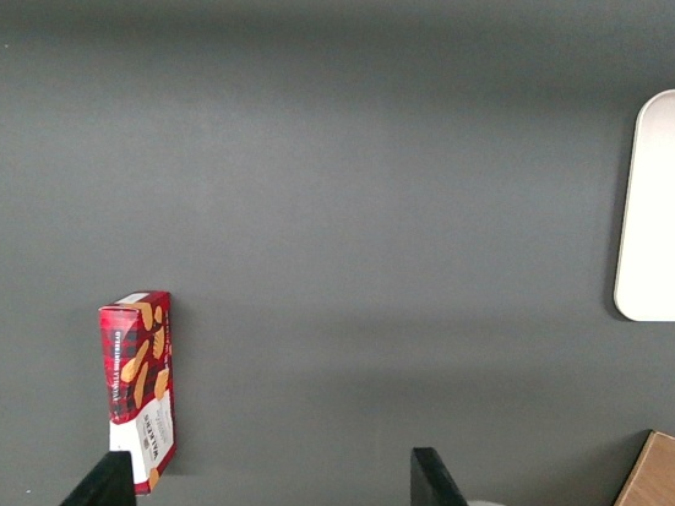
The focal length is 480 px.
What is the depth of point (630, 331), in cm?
56.1
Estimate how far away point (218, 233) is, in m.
0.537
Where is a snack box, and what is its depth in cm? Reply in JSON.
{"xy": [137, 390], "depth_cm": 47.6}
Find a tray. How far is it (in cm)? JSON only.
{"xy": [648, 219], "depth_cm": 53.7}
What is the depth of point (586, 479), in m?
0.587
